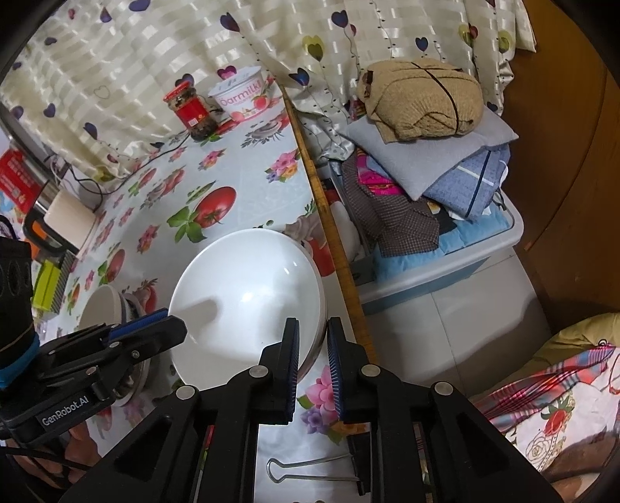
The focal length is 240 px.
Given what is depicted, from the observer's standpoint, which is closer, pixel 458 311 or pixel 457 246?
pixel 457 246

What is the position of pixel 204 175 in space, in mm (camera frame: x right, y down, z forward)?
(-167, -141, 336)

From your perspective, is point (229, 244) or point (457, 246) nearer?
point (229, 244)

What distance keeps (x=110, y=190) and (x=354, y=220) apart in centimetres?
77.1

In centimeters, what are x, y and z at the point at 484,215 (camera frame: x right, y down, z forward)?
(41.9, -11.4, 45.0)

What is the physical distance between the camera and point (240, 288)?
17.2 cm

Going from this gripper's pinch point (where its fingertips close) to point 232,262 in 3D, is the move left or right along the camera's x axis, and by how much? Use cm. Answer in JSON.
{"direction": "left", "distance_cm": 5.6}

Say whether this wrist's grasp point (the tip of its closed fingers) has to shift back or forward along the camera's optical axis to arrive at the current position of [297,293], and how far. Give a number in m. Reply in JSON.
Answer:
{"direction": "forward", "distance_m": 0.024}

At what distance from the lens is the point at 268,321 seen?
0.544 feet

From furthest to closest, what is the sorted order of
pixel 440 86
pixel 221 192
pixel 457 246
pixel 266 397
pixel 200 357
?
pixel 457 246
pixel 440 86
pixel 221 192
pixel 200 357
pixel 266 397

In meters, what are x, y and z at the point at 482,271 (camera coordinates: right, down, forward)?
(0.672, 0.033, 0.749)

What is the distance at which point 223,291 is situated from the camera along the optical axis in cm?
16.9

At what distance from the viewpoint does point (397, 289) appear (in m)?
0.509

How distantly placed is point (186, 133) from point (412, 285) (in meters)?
0.678

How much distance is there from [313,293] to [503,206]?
59.4cm

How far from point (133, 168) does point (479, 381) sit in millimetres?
1324

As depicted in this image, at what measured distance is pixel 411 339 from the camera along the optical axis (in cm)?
74.3

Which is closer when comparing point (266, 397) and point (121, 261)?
point (266, 397)

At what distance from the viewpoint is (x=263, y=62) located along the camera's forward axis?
1.279ft

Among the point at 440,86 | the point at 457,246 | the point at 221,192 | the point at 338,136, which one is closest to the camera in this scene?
the point at 221,192

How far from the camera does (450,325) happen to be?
716 mm

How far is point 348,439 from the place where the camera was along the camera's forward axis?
12.6 cm

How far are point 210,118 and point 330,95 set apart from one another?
29.7 cm

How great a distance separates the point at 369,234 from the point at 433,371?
53.4cm

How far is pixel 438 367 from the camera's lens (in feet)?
2.183

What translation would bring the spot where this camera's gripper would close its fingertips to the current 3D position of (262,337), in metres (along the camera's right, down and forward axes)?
(-0.034, 0.017, 0.033)

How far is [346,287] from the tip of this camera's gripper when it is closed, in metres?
0.054
